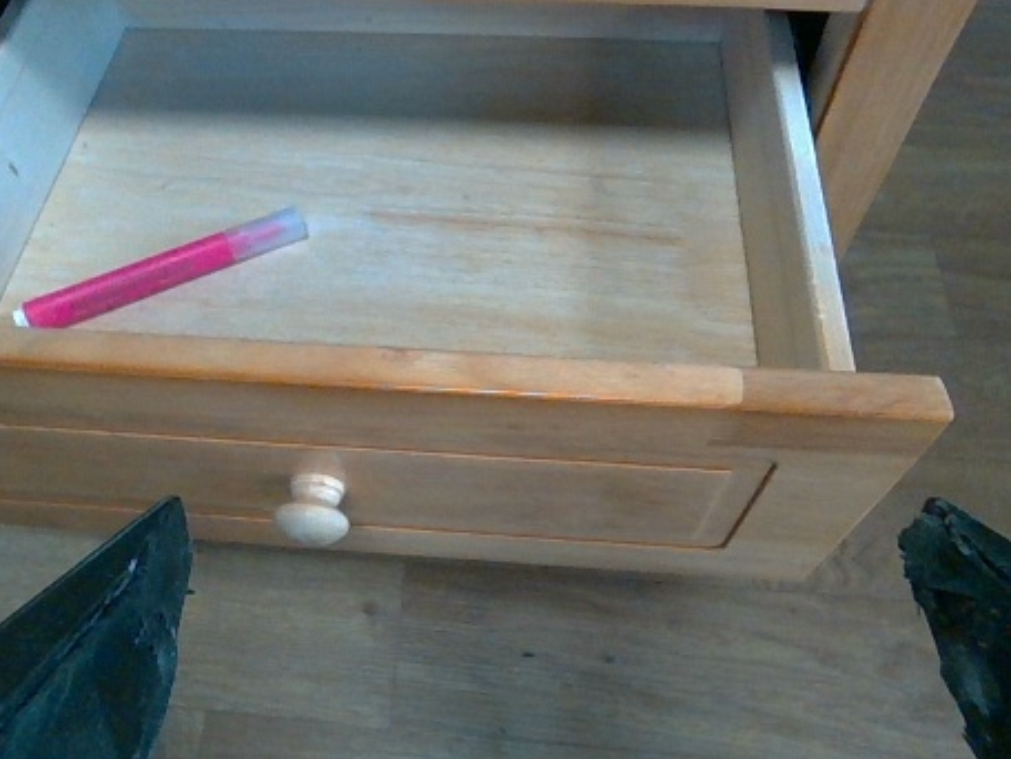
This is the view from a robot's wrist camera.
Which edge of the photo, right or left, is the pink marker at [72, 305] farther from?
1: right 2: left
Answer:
1
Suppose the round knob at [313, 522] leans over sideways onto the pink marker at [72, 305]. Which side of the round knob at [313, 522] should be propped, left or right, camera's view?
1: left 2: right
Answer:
1
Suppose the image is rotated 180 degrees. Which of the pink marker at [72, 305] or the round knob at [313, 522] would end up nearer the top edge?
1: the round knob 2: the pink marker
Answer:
1
